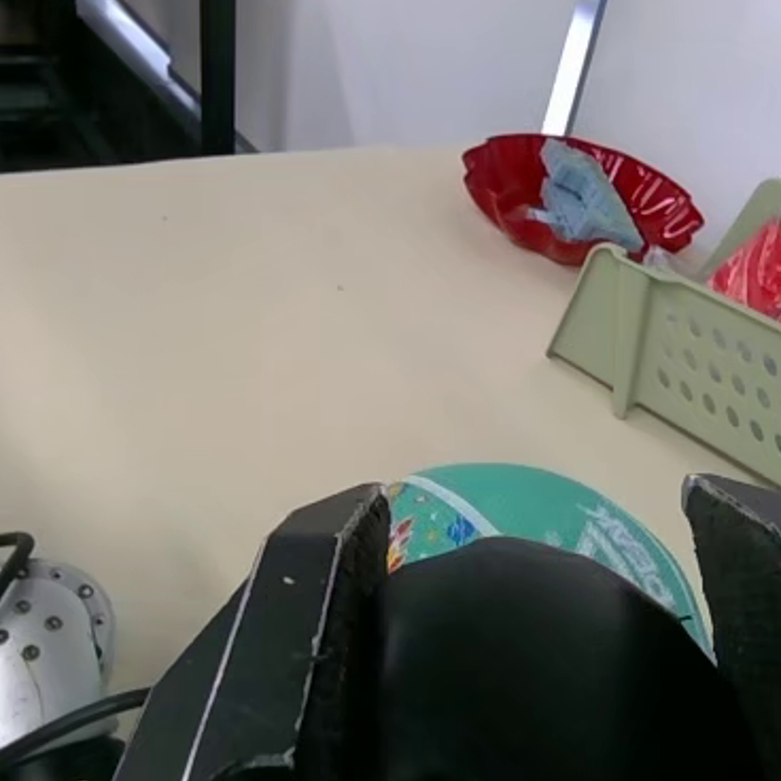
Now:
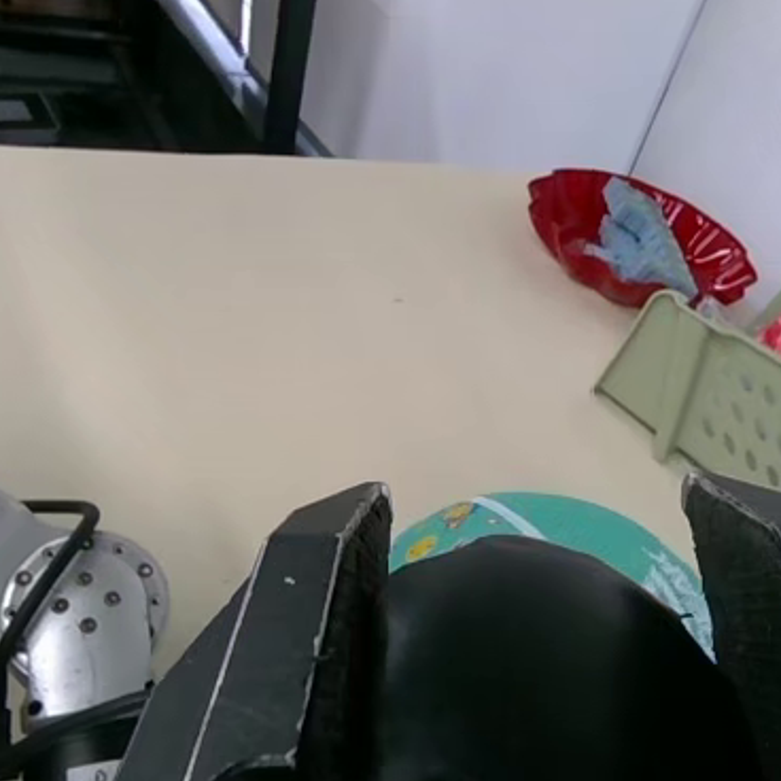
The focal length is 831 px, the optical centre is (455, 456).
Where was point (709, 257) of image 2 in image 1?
[655, 208]
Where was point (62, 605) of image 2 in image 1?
[2, 636]
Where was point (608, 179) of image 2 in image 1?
[543, 141]
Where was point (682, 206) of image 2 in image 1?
[622, 160]
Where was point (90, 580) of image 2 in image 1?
[28, 608]
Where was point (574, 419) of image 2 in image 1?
[530, 386]
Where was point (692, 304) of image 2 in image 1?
[636, 255]
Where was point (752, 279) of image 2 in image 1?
[698, 223]
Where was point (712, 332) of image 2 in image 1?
[653, 280]
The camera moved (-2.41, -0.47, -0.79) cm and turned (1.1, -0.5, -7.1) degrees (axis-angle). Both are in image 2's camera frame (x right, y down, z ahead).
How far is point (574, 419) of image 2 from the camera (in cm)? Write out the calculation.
In image 1: (530, 386)
Lens distortion: small
With the camera's turn undone = (530, 386) rotated by (-1.1, 0.5, 7.1) degrees = (544, 412)
Parallax in x = 544 − 574 = -30 px
Pixels from centre = 544 − 455 = 89 px
Depth = (focal length × move right − pixels from centre × move ahead) ÷ parallax = (831 × (-2.41) − 89 × (-0.79)) ÷ (-30) = (-2002.71 − (-70.31)) ÷ (-30) = -1932.4 ÷ (-30) = 64.4 cm
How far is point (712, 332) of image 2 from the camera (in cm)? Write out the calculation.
In image 1: (653, 280)
Lens distortion: small
With the camera's turn undone = (653, 280) rotated by (-1.1, 0.5, 7.1) degrees = (679, 322)
Parallax in x = 679 − 712 = -33 px
Pixels from centre = 679 − 455 = 224 px
Depth = (focal length × move right − pixels from centre × move ahead) ÷ parallax = (831 × (-2.41) − 224 × (-0.79)) ÷ (-33) = (-2002.71 − (-176.96)) ÷ (-33) = -1825.75 ÷ (-33) = 55.3 cm
